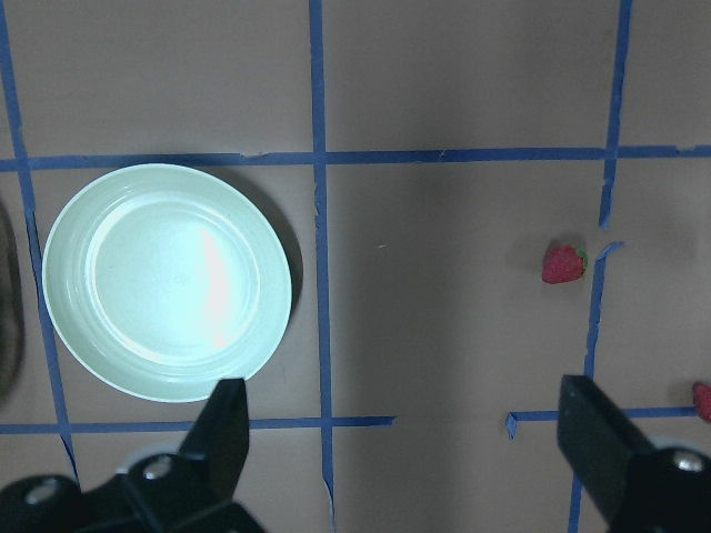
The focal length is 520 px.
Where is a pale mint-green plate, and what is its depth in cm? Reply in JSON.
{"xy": [167, 280], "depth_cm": 43.9}
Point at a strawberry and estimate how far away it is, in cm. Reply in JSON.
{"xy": [567, 261], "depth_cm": 42.1}
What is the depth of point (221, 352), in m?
0.45
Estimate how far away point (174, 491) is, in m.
0.10
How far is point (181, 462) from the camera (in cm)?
10.6
